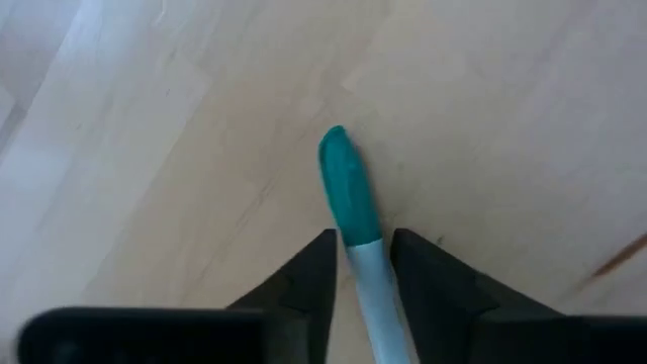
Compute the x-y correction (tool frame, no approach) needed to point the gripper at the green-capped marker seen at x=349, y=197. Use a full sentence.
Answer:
Depth aside, aligning with the green-capped marker seen at x=349, y=197 needs a move of 0.3 centimetres to the left and 1.9 centimetres up.
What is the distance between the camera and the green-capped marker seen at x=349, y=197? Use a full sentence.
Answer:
The distance from the camera to the green-capped marker seen at x=349, y=197 is 9.8 centimetres.
